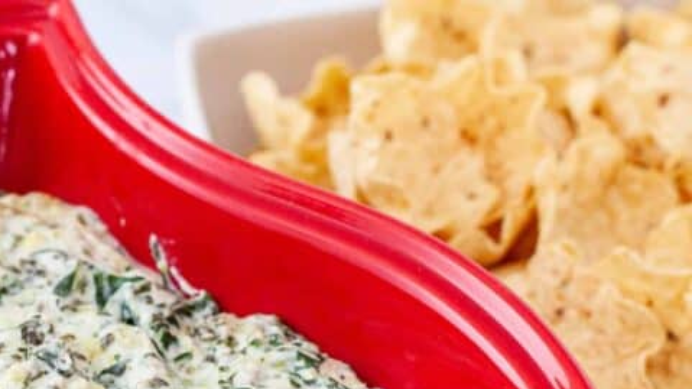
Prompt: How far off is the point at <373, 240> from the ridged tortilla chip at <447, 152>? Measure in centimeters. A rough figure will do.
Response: Around 12 cm.

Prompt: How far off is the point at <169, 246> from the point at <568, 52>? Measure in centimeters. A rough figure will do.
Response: Around 18 cm.

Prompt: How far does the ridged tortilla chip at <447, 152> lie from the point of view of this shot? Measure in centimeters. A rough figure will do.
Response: Around 52 cm.

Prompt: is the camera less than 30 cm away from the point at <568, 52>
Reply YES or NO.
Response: NO.

